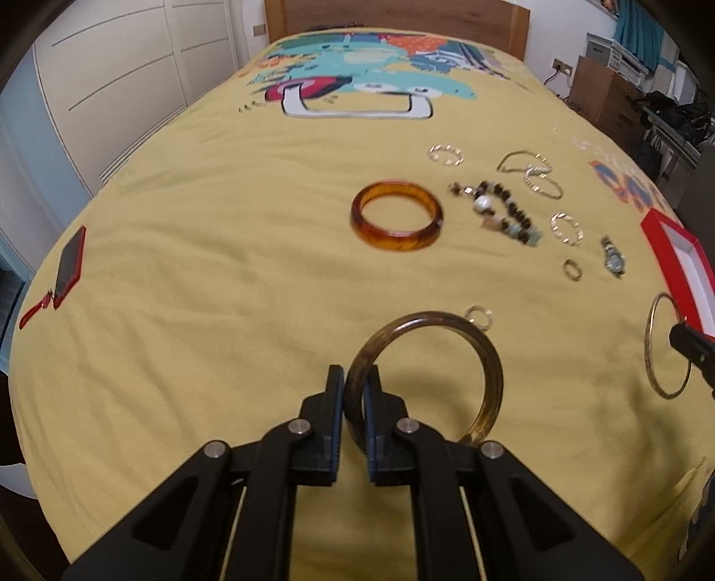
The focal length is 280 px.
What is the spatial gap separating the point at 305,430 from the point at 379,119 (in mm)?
382

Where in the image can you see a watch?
(612, 259)

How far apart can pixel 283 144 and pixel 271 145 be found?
17 millimetres

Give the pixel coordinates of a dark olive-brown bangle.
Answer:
[486,357]

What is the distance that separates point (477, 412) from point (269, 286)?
16.1 cm

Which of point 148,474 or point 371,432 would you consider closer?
point 371,432

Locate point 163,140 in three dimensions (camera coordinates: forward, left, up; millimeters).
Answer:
(419, 422, 357)

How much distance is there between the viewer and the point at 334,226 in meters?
0.215

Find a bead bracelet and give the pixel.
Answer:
(500, 209)

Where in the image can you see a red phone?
(69, 267)

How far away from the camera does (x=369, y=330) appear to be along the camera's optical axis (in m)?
0.171

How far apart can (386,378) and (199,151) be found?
0.408 metres

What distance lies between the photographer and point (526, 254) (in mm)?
194

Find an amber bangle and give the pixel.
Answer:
(396,219)

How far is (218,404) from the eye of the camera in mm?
149

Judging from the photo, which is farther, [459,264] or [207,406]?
[459,264]

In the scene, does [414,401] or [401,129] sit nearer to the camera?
[414,401]

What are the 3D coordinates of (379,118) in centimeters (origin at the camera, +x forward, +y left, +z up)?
(32.1, -3.6, 25.5)

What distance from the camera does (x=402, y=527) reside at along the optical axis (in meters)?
0.111

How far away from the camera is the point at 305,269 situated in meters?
0.195

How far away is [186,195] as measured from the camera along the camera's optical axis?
261 millimetres

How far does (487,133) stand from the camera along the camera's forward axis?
0.304 metres
